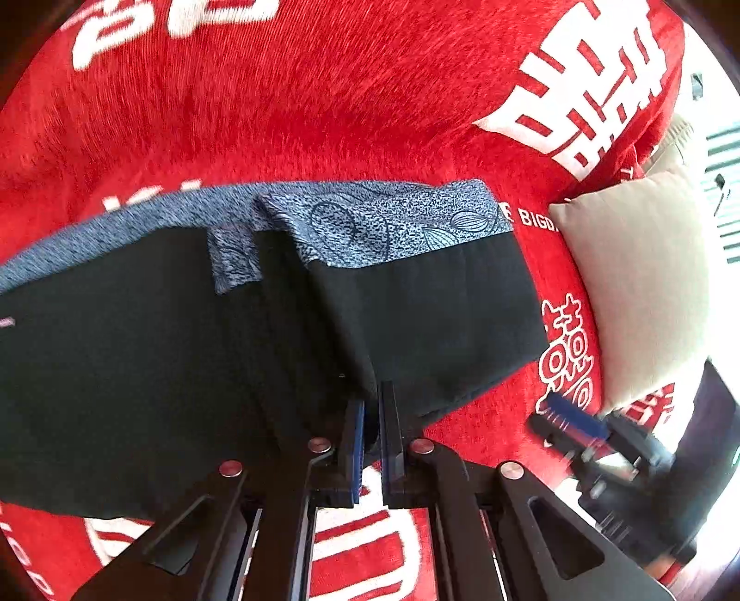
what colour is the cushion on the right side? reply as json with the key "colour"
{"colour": "beige"}

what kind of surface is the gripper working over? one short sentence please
it's working over a soft, fuzzy fabric cover with white characters on it.

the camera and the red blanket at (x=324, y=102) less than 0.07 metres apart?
No.

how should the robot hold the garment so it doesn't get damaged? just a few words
pinch the fabric gently, don't yank

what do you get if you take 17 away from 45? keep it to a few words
you get 28

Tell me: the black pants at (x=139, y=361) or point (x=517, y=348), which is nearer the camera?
The black pants at (x=139, y=361) is closer.

